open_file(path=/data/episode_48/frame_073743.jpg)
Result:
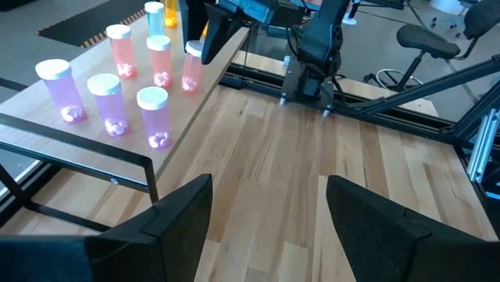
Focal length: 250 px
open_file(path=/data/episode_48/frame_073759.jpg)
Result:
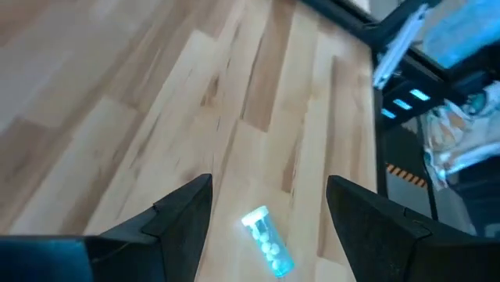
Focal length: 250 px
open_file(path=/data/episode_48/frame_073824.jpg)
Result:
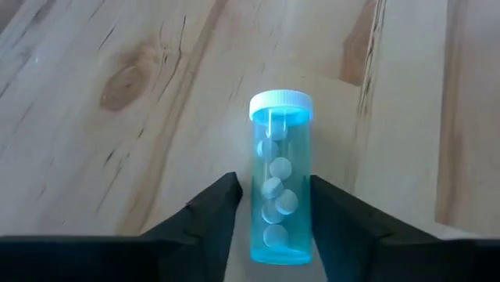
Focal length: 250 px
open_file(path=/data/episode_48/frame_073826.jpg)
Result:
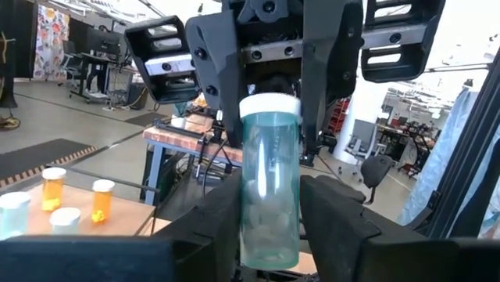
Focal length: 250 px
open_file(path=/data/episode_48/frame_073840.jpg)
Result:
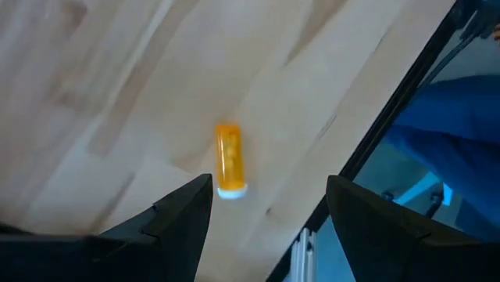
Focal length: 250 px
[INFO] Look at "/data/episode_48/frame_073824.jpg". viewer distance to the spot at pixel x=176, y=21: 11.8 cm
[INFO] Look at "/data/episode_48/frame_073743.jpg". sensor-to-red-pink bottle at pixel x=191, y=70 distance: 31.3 cm
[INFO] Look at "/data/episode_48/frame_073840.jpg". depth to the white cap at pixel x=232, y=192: 23.4 cm
